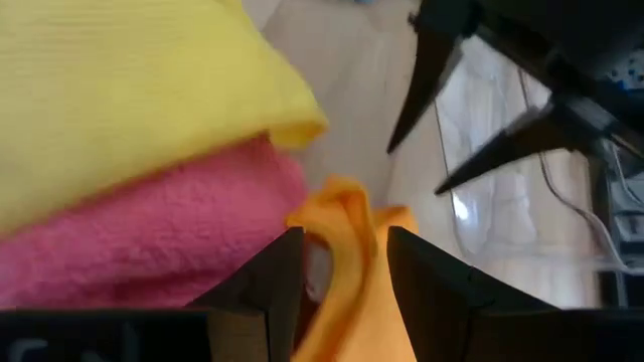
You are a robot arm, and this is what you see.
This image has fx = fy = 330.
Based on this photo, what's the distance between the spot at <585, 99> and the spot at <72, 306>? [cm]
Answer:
Approximately 20.4 cm.
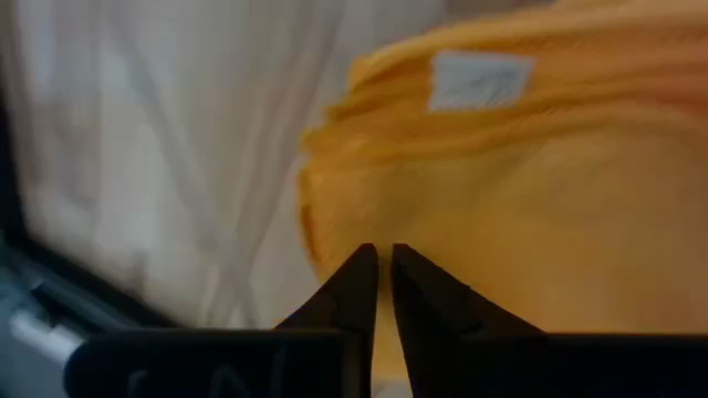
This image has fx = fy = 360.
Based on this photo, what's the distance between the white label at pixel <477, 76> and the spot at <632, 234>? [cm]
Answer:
Approximately 8.3 cm.
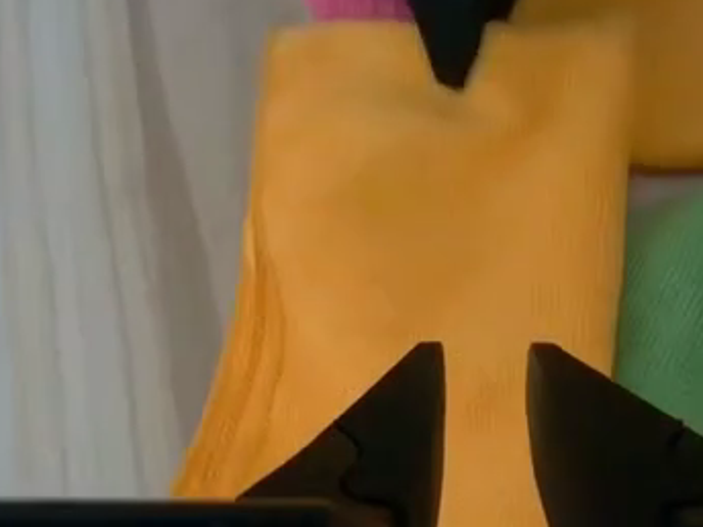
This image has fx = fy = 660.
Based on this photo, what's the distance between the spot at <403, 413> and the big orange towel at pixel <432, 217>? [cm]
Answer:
Approximately 15.6 cm.
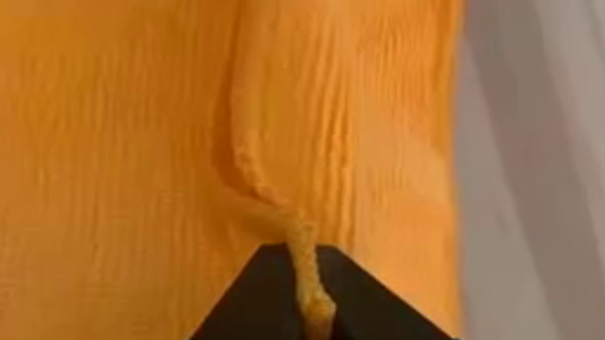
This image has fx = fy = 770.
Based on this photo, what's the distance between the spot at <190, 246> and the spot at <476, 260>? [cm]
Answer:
Approximately 8.3 cm.
